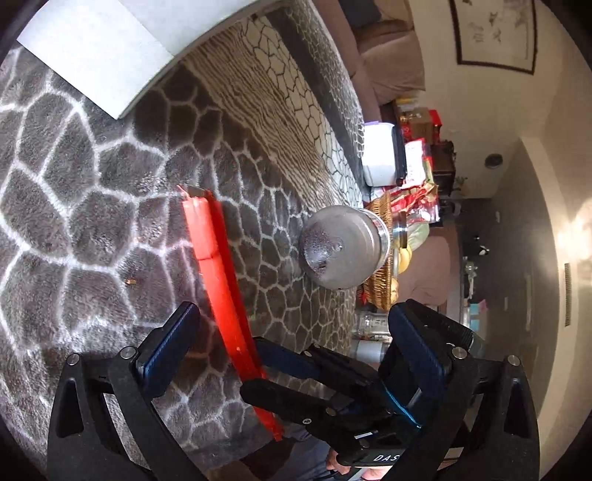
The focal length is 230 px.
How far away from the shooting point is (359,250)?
0.651ft

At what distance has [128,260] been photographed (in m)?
0.08

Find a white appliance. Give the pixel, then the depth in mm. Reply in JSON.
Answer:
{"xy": [381, 155], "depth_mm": 558}

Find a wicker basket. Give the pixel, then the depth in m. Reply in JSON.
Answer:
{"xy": [386, 279], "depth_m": 0.478}

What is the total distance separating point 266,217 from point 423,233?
5.894ft

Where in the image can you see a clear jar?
(340,248)

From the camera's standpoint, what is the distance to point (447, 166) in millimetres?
2084

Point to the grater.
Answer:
(211, 252)

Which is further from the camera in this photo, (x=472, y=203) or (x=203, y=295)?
(x=472, y=203)

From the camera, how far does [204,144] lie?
12.3cm

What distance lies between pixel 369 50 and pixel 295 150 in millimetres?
1593

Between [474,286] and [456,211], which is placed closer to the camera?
[474,286]

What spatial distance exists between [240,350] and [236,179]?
0.11 meters

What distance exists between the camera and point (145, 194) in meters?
0.09

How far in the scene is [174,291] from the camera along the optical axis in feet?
0.34

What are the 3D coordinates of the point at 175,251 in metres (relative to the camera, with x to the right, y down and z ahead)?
(-0.061, 0.007, 0.106)

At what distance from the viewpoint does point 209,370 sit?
0.12m

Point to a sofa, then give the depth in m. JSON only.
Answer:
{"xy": [392, 59], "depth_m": 1.145}

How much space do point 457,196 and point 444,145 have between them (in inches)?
50.56

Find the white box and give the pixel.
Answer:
(111, 56)

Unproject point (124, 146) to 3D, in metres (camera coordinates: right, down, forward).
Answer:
(-0.078, -0.042, 0.077)

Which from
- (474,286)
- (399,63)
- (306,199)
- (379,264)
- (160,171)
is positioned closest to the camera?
(160,171)

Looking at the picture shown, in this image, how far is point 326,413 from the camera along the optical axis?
95 mm
